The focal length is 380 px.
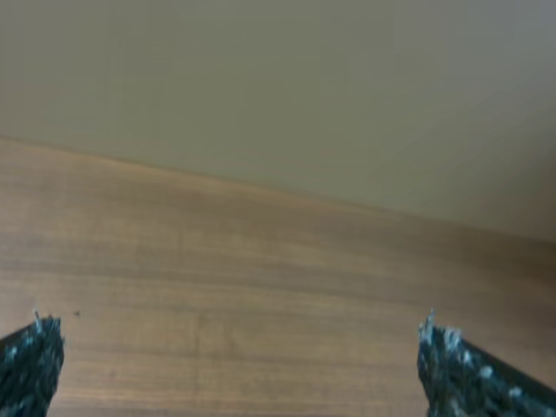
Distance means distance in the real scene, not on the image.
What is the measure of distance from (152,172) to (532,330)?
2.042ft

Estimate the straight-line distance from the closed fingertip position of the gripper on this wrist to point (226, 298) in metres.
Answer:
0.346

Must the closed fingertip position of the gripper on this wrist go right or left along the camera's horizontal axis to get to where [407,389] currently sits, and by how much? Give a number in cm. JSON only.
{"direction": "right", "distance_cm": 14.7}

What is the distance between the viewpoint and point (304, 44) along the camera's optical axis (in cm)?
52.5

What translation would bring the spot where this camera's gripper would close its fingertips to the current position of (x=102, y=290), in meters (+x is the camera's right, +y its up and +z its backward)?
(-0.175, -0.051, -0.283)

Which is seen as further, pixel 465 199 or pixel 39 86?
pixel 465 199

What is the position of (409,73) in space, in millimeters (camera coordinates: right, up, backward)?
(195, 202, -579)

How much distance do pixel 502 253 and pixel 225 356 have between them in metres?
0.625

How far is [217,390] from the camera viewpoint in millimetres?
338

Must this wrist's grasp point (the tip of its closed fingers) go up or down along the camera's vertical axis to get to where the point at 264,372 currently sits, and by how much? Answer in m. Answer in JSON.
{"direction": "down", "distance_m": 0.128}

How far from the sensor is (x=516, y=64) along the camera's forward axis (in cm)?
60.2

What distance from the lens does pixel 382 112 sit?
612 mm

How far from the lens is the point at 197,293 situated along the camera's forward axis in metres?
0.419

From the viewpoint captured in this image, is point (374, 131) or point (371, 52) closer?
point (371, 52)

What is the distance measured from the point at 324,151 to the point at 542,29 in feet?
1.159

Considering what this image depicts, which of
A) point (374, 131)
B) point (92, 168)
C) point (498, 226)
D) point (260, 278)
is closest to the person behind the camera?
point (260, 278)

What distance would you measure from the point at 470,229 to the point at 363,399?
1.743ft

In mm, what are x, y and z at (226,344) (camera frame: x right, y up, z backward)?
(-53, -139, -380)

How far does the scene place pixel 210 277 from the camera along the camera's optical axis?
446mm

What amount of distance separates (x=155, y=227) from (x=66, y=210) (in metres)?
0.112

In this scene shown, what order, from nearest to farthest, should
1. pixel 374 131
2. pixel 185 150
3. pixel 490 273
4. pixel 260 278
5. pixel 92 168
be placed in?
pixel 260 278, pixel 92 168, pixel 185 150, pixel 374 131, pixel 490 273

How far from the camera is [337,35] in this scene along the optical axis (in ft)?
1.727

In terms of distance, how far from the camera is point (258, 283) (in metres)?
0.467

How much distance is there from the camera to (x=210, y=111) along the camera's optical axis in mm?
558

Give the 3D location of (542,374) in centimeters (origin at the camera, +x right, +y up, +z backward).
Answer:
(34.2, -21.6, -51.2)

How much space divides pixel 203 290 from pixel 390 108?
0.408 metres

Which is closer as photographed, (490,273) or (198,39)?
(198,39)
